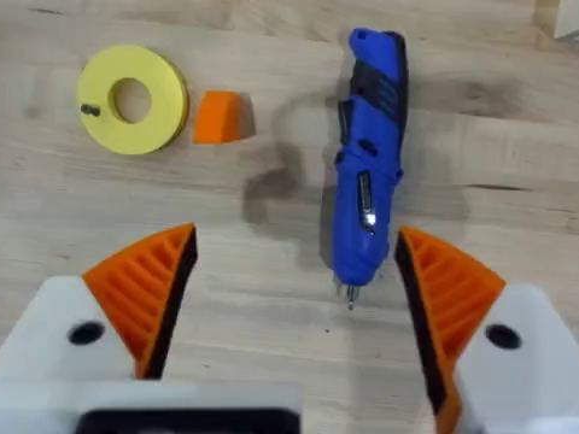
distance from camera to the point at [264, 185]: 39.1 cm
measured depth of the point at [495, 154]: 38.5 cm
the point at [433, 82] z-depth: 37.4 cm
